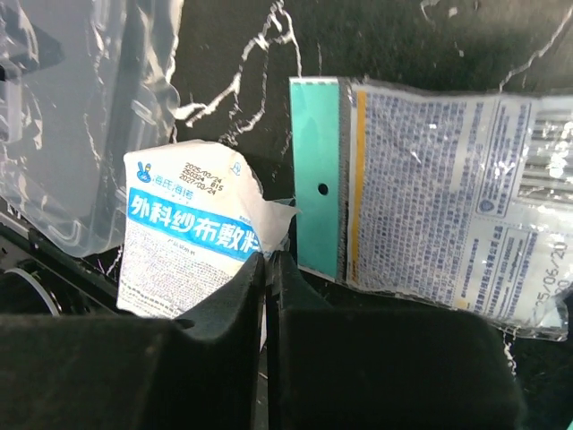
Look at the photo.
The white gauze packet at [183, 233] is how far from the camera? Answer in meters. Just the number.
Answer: 0.156
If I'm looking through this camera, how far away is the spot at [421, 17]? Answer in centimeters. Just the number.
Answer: 10.3
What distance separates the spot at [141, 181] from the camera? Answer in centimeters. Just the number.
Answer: 15.6
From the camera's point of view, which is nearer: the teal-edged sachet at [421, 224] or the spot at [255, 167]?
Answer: teal-edged sachet at [421, 224]
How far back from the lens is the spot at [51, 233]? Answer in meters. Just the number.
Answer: 0.243
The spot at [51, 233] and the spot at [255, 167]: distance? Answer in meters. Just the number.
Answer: 0.181
